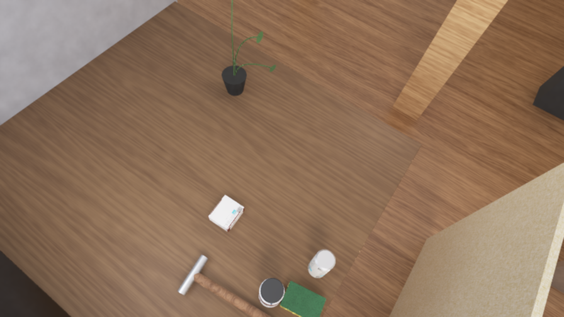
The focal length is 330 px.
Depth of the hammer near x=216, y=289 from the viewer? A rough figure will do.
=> From where the picture was taken, the hammer near x=216, y=289 is about 0.90 m away.
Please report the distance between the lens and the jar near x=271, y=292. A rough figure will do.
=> The scene depth at the jar near x=271, y=292 is 0.82 m.
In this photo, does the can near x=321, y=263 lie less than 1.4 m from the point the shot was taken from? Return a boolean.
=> true
